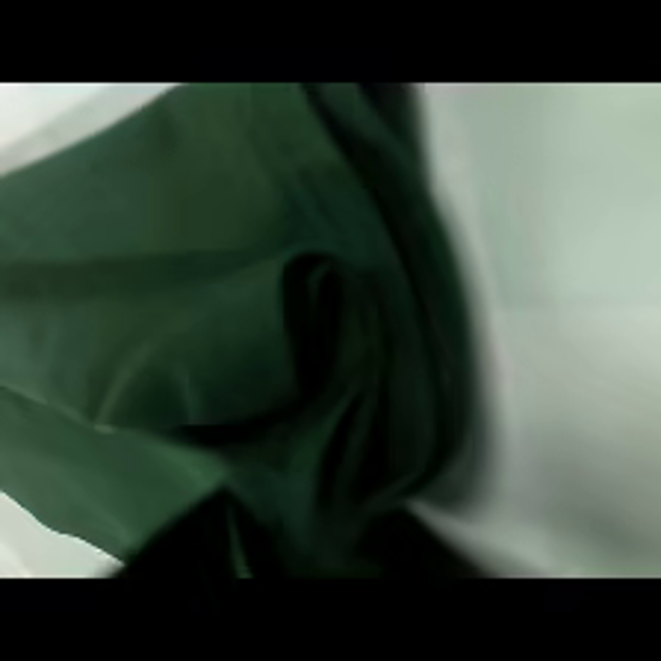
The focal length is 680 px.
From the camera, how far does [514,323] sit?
0.461ft

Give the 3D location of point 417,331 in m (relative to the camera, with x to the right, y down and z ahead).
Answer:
(0.029, -0.008, 0.150)

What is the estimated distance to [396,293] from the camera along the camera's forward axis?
0.487ft

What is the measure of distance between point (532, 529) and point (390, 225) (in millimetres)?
79

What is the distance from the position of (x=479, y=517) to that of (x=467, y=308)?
0.196 feet

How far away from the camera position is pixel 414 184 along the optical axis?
13.7 centimetres

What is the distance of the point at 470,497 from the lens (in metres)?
0.169

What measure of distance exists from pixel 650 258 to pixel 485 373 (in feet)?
0.138

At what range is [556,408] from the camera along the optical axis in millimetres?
142

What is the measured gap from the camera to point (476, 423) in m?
0.153

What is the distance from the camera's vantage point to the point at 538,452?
15.0 cm

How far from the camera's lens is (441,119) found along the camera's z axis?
13.3 cm

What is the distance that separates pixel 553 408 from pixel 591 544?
3.3cm

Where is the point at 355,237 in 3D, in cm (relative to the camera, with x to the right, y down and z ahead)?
(1.5, -2.9, 14.9)

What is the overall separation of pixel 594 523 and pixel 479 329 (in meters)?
0.050

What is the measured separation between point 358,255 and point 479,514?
74mm

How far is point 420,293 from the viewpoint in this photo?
147 mm

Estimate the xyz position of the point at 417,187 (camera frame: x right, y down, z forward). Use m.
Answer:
(0.026, -0.037, 0.137)
